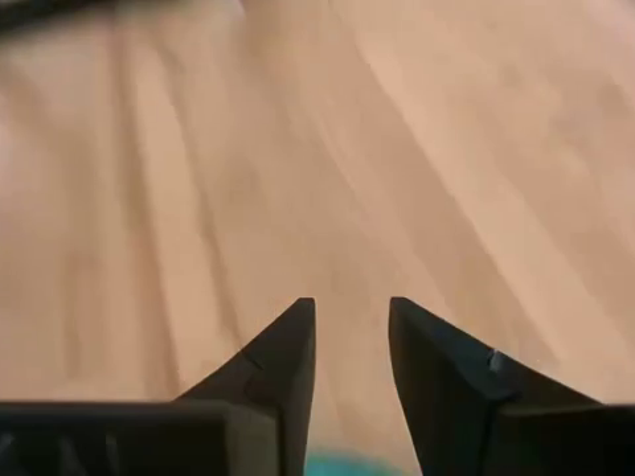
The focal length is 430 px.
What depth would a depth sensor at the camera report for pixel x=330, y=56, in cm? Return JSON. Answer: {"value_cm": 44}
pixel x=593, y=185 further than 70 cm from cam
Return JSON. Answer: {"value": false}
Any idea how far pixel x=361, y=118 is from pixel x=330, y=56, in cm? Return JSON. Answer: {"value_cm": 10}
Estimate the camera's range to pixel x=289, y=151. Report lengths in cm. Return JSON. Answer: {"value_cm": 38}
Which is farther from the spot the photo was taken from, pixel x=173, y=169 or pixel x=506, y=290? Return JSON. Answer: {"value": "pixel x=173, y=169"}
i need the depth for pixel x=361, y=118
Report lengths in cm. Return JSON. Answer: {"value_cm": 39}
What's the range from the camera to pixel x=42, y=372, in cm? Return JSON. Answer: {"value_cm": 30}
